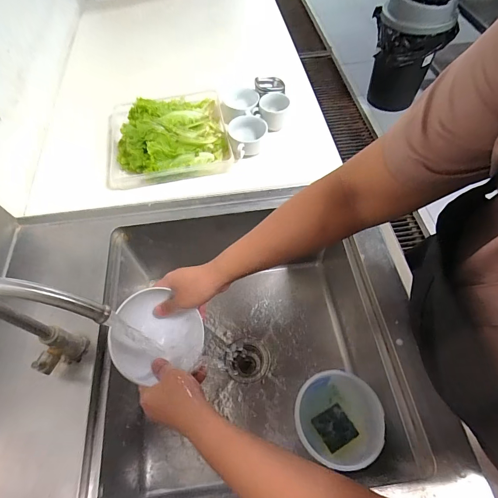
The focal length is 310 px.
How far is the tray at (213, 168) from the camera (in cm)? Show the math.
Opposite edges: (106, 155), (227, 134)
True size ≈ 32.0 cm
Size in the image = √((227 - 106)² + (155 - 134)²) = 123 px
Distance = focal length × true size / size in the image = 310 × 32.0 / 123 = 80.7 cm
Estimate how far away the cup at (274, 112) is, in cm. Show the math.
Opposite edges: (274, 92), (274, 132)
True size ≈ 10.8 cm
Size in the image = 132 - 92 = 40 px
Distance = focal length × true size / size in the image = 310 × 10.8 / 40 = 83.7 cm
